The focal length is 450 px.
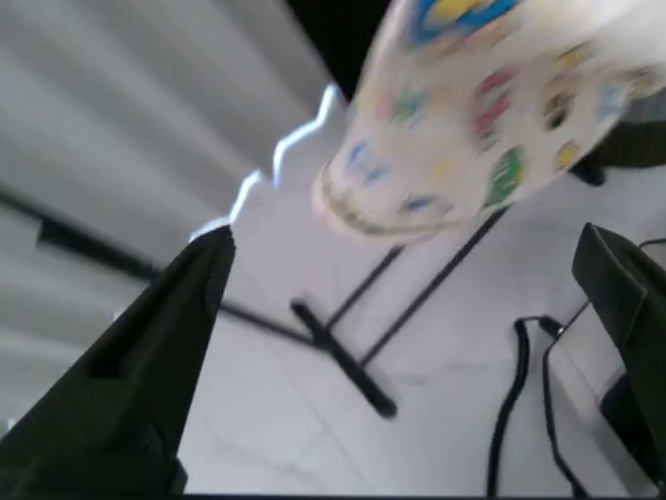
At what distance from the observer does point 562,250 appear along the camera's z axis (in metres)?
0.975

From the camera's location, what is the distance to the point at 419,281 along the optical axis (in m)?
1.110

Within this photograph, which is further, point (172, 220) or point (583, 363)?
point (172, 220)

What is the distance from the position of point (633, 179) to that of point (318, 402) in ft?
2.964

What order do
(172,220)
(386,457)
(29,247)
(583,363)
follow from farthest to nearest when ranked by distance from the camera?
(172,220) > (29,247) > (386,457) > (583,363)

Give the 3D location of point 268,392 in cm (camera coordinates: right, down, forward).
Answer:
(-16.6, 37.1, 118.4)

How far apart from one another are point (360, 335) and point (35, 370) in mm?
1012

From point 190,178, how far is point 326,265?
479 millimetres

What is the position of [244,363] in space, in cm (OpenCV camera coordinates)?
(-23.9, 31.1, 125.2)

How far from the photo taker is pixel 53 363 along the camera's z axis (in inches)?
56.39

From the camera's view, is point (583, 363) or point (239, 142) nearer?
point (583, 363)

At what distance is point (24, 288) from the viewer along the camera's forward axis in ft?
4.111

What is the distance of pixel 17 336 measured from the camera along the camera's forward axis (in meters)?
1.300

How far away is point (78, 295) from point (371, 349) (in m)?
0.872

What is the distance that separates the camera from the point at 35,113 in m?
1.036

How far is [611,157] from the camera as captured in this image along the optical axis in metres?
0.946

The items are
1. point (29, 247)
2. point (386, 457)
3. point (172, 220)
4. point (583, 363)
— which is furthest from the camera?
point (172, 220)

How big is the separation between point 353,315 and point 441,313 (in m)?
0.231

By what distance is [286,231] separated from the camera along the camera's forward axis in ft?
4.502

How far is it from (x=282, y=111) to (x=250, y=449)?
95.6cm

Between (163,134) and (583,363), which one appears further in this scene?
(163,134)

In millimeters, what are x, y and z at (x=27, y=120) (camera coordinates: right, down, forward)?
(-672, -286, 1037)

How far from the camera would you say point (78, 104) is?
1071 mm
